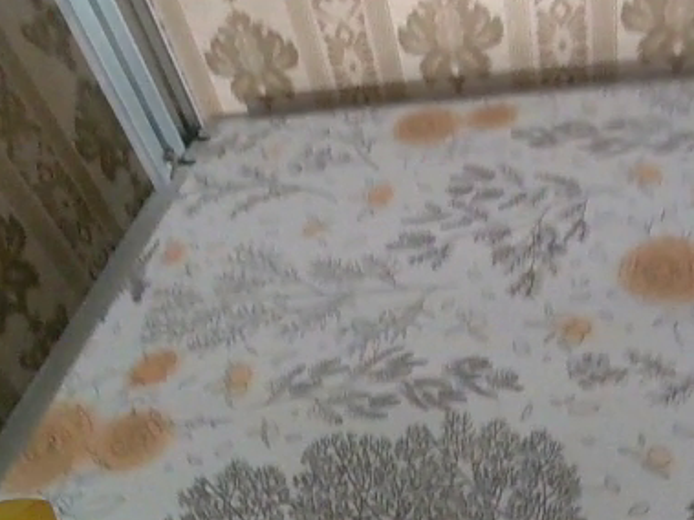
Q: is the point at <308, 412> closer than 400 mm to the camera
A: Yes.
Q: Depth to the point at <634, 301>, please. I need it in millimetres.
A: 293 mm.
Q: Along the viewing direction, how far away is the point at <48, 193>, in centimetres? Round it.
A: 45 cm.
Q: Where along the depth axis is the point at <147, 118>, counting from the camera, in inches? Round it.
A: 20 in.
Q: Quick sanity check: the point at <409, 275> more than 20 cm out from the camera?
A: Yes.
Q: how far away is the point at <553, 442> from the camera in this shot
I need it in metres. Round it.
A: 0.26 m.
